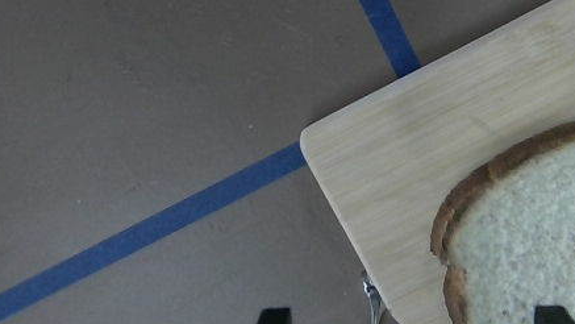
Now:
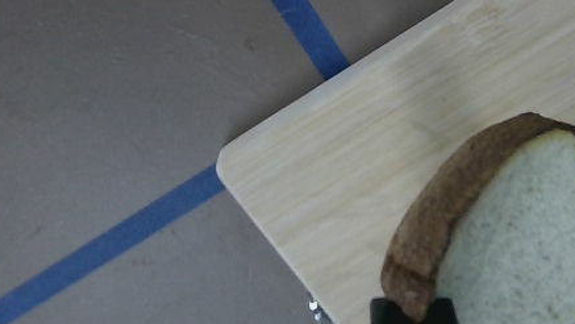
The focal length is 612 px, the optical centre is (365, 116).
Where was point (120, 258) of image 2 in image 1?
[200, 222]
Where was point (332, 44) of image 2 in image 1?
[408, 47]
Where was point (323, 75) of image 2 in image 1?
[396, 74]
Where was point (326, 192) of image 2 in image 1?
[392, 174]
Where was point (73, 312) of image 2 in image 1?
[149, 269]
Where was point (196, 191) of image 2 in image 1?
[276, 166]
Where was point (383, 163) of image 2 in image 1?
[444, 152]
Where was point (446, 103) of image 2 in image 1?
[504, 104]
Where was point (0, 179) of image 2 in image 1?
[111, 138]
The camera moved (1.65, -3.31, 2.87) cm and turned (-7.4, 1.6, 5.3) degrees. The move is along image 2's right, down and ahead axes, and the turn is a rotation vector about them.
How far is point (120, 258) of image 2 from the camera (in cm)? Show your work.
Match in image 1: (200, 222)
Lens distortion: small
Without the rotation = (200, 222) rotated by (7.4, -1.6, -5.3) degrees = (191, 158)
Shift in y = 158 - 258 = -100 px
Pixels from centre = 158 - 116 = 42 px
Depth = (focal length * move down - pixels from centre * move ahead) / shift = (612 * (-3.31) - 42 * 2.87) / (-100) = (-2025.72 - 120.54) / (-100) = -2146.26 / (-100) = 21.5 cm
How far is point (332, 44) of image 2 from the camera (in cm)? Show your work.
Match in image 1: (408, 47)
Lens distortion: small
Without the rotation = (408, 47) rotated by (7.4, -1.6, -5.3) degrees = (381, -37)
Shift in y = -37 - 44 = -81 px
Pixels from centre = -37 - 116 = -153 px
Depth = (focal length * move down - pixels from centre * move ahead) / shift = (612 * (-3.31) - (-153) * 2.87) / (-81) = (-2025.72 - (-439.11)) / (-81) = -1586.61 / (-81) = 19.6 cm
